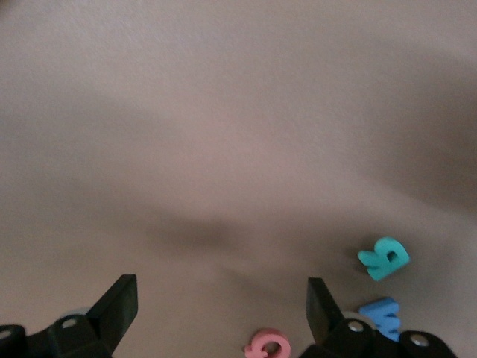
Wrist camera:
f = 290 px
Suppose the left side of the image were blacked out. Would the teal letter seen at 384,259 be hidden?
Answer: no
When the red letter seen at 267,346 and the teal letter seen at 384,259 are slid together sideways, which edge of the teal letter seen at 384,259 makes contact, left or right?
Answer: left
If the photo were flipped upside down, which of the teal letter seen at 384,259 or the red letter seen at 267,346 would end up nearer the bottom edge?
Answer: the teal letter
